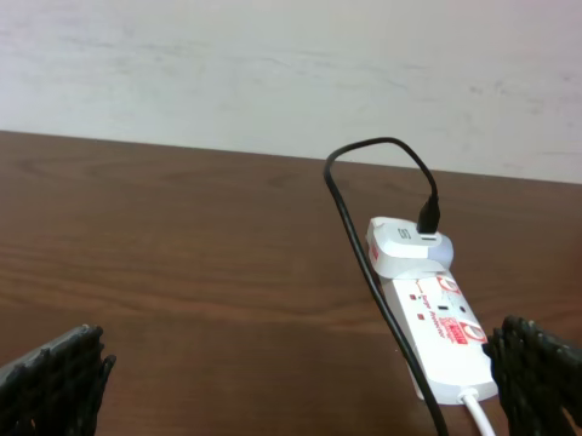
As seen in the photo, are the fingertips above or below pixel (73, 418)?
above

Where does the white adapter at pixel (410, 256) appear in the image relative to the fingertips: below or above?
above

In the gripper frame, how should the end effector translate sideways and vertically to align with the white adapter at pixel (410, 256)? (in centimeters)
right 10.5, down 10.2

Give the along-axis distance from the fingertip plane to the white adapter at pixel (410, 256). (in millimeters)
225

